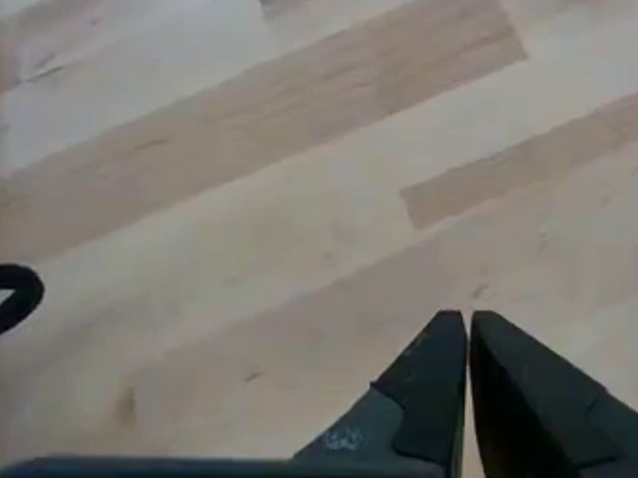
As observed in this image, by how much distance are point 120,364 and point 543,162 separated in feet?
0.493

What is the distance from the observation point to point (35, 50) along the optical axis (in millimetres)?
284

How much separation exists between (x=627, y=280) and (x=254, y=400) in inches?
4.50

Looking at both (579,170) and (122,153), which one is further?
(122,153)

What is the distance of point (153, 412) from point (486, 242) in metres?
0.115

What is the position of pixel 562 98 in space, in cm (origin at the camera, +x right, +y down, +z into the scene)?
(8.0, -4.6, 19.3)

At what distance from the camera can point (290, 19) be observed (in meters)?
0.244

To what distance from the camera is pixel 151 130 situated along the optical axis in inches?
9.60

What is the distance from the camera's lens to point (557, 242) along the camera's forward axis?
0.578 feet

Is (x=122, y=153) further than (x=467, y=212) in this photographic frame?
Yes

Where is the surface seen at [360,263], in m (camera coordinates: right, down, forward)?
(0.014, 0.008, 0.195)

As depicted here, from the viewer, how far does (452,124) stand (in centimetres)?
20.2

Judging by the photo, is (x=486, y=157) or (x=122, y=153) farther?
(x=122, y=153)

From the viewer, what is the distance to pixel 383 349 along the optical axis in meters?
0.182

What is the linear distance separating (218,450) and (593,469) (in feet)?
0.496

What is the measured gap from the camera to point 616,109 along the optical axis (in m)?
0.185

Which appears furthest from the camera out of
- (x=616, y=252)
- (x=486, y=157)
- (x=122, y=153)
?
(x=122, y=153)

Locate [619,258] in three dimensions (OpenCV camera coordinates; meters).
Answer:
(0.086, 0.006, 0.168)

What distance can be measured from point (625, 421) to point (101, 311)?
7.45 inches

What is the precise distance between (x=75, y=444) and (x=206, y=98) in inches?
5.07

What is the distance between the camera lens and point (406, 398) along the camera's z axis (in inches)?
2.71

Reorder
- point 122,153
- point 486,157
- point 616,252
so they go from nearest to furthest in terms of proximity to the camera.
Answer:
point 616,252, point 486,157, point 122,153

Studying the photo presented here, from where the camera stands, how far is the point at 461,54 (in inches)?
8.34
